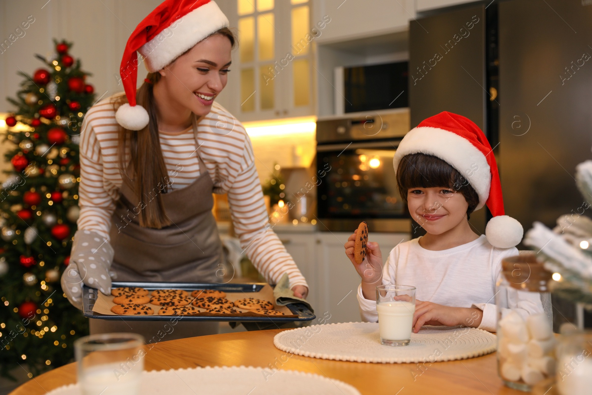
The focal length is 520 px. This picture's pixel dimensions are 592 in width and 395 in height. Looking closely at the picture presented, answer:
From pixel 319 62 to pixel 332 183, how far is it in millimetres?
824

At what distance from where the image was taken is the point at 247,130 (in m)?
4.30

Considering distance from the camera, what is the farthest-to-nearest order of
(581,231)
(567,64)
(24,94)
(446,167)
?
(24,94) > (567,64) > (446,167) > (581,231)

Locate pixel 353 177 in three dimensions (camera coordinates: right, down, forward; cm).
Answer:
(36, -13, 326)

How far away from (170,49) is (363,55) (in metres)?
2.44

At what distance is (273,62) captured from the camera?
384 centimetres

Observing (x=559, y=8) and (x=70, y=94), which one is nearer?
(x=559, y=8)

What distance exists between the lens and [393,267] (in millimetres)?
1358

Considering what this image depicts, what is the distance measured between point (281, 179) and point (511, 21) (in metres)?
2.03

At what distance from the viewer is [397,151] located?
4.41 feet

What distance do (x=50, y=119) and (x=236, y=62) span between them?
160cm

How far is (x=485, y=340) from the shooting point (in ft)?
2.93

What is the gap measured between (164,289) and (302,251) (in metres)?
2.05

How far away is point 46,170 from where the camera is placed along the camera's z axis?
2.89m

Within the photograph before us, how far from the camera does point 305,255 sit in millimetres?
3461

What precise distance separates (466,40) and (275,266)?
1.79 metres

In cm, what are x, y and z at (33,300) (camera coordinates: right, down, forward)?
(-142, 55, 279)

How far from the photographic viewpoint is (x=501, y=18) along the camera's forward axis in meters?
2.54

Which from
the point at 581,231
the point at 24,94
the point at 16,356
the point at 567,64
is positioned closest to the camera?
the point at 581,231

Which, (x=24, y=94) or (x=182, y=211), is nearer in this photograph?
(x=182, y=211)

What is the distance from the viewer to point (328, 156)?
132 inches

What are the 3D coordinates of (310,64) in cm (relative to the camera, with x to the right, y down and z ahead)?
(10, -93, 363)

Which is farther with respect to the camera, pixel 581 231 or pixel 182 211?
pixel 182 211
